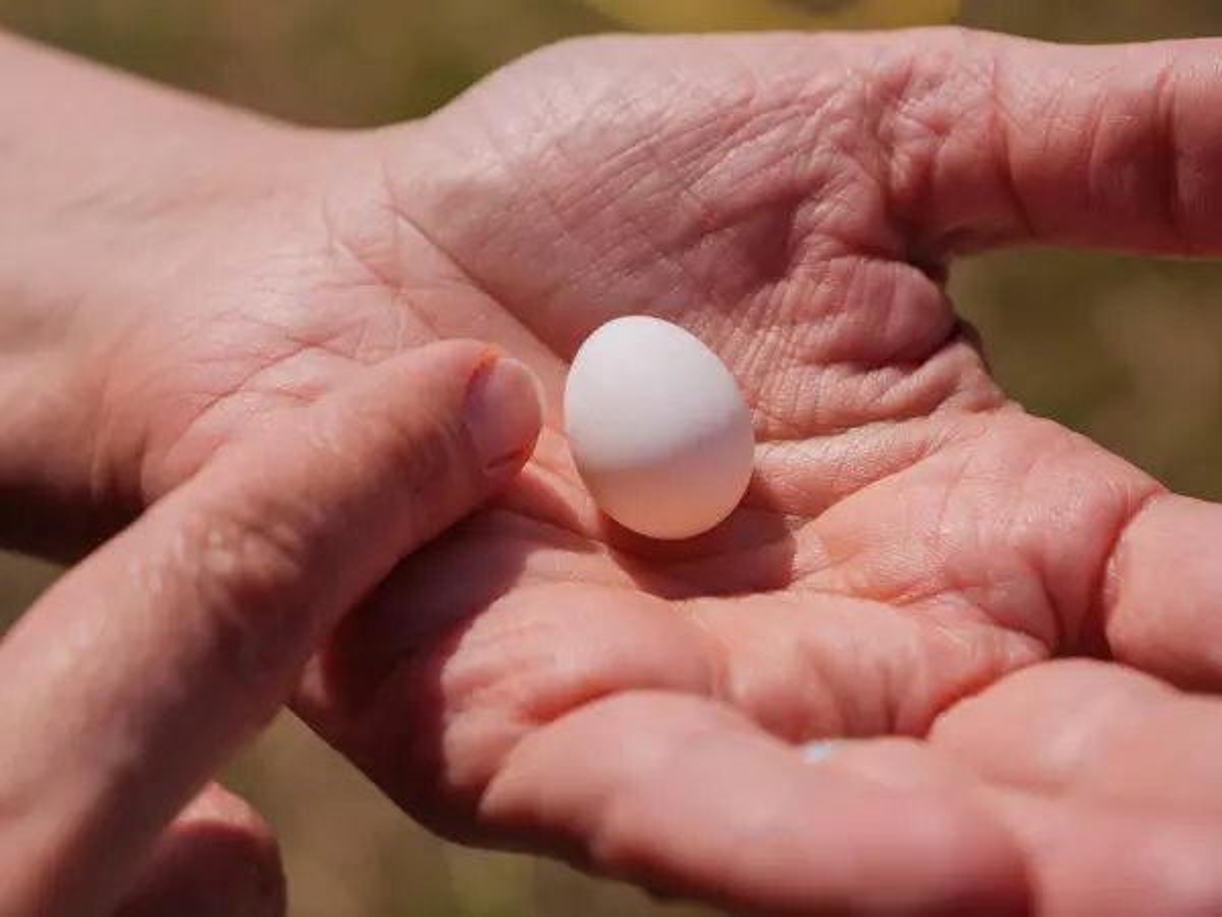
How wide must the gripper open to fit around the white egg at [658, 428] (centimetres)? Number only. 1.7
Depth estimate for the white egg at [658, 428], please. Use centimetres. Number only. 21.0
